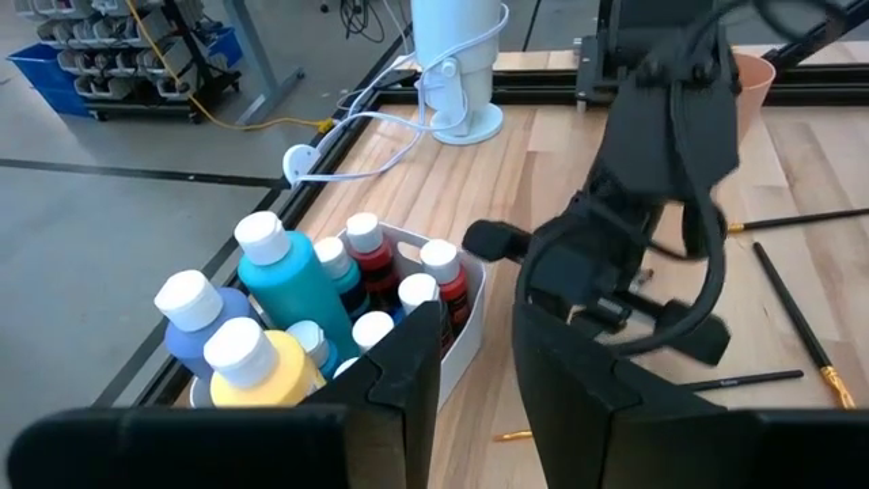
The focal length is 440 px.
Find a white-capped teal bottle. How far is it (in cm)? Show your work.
Position in the image: (281, 273)
Edge pixels: (262, 306), (324, 273)
Size in pixels = √((324 - 262)² + (306 - 273)²) = 70 px
Physical size ≈ 4.4 cm
Distance = focal length · physical size / size in pixels = 440 · 4.4 / 70 = 27.7 cm
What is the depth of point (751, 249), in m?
0.400
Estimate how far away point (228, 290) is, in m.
0.262
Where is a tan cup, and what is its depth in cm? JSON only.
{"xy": [755, 68], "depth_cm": 38.0}
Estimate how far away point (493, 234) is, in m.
0.331
